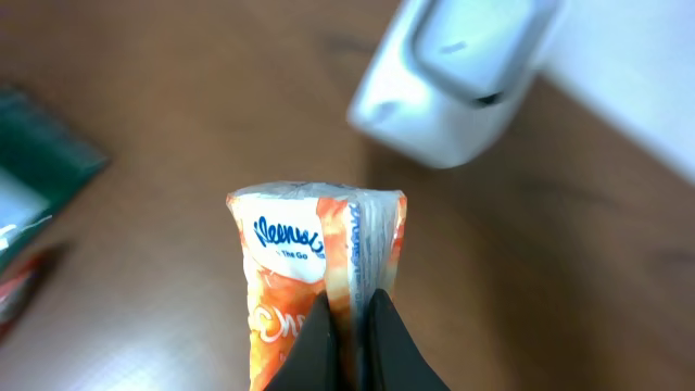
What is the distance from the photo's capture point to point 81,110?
0.24 meters

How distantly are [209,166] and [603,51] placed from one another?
30.3cm

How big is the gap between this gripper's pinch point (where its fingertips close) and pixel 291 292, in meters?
0.02

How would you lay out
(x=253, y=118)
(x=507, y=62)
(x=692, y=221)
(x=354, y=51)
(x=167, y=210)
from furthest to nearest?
(x=692, y=221), (x=354, y=51), (x=253, y=118), (x=167, y=210), (x=507, y=62)

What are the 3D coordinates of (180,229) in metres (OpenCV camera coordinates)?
(-0.112, 0.025, 0.241)

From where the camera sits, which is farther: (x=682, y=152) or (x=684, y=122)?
(x=682, y=152)

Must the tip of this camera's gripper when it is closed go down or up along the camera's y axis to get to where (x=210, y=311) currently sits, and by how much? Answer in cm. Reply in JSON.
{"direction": "down", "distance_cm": 4.4}

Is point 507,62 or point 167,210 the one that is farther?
point 167,210

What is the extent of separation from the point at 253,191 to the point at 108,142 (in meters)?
0.20

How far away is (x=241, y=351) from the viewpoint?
0.769 feet

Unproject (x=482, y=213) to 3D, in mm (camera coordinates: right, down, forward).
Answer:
(112, 16, 285)

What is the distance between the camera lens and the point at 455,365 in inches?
10.21

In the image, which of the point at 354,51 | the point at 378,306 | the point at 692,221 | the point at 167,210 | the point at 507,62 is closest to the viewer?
the point at 378,306

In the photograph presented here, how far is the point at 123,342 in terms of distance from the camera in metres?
0.22

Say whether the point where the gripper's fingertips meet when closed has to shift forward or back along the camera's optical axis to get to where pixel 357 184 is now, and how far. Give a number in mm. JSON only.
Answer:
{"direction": "forward", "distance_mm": 174}

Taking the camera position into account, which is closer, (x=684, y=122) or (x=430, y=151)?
(x=430, y=151)

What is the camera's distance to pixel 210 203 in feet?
0.81

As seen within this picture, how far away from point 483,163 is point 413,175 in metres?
0.06

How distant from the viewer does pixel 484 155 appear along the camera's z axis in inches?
11.59

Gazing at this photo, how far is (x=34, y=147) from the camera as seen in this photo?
22.8 centimetres

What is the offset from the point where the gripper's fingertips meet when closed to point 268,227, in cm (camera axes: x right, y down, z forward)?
(-2.0, -2.6, 0.2)

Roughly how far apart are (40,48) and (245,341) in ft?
0.82

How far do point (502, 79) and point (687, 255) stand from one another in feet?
0.87

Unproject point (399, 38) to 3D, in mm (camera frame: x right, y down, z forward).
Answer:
(33, -93, 211)

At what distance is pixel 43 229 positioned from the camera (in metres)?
0.23

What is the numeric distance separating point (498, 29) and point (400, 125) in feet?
0.27

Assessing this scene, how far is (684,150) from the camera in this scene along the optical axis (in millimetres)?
292
